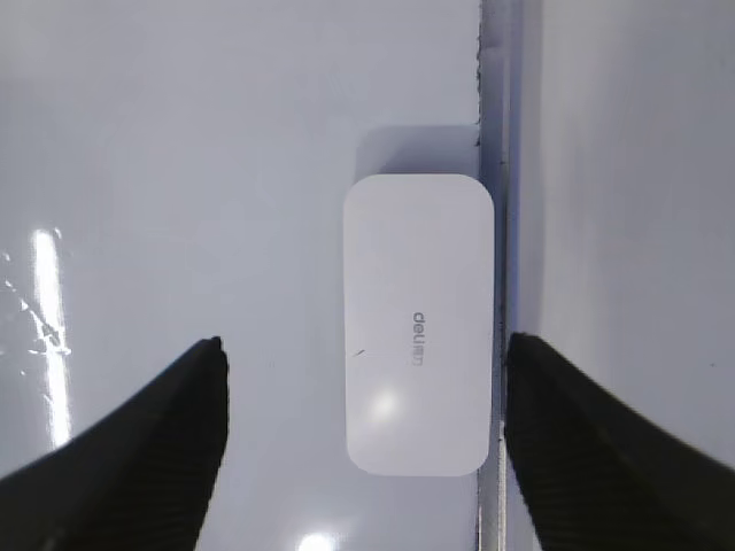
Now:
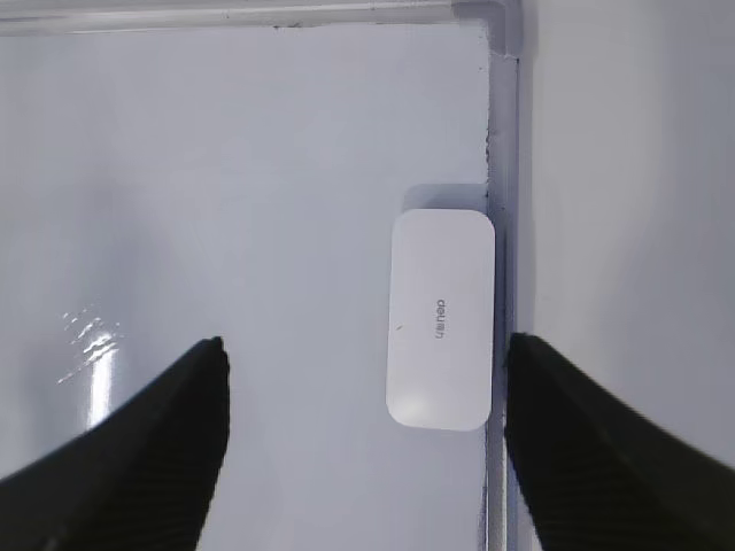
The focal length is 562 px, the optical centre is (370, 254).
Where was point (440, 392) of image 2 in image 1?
[420, 433]
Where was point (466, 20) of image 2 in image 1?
out of view
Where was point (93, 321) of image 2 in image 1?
out of view
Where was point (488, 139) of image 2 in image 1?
[480, 55]
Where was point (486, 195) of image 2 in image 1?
[477, 143]
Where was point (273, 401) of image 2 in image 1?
hidden
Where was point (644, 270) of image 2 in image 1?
[694, 241]
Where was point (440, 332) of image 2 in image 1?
[418, 357]
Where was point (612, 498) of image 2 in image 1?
on the gripper
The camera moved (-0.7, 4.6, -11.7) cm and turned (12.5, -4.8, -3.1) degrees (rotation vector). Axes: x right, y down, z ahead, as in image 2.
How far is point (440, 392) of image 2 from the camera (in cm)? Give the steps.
Same point in image 1: (420, 433)
Lens distortion: small
Without the rotation = (420, 433) rotated by (-12.5, 4.8, 3.1) degrees = (461, 588)
Parallax in y = 588 - 392 = 196 px
Pixels from centre = 588 - 254 = 334 px
Depth = (focal length × move down - pixels from centre × move ahead) / parallax = (562 × 4.6 - 334 × (-11.7)) / 196 = (2585.2 - (-3907.8)) / 196 = 6493 / 196 = 33.1 cm
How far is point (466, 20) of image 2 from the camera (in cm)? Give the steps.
Same point in image 1: out of view, so can't triangulate
Depth ≈ 36.8 cm
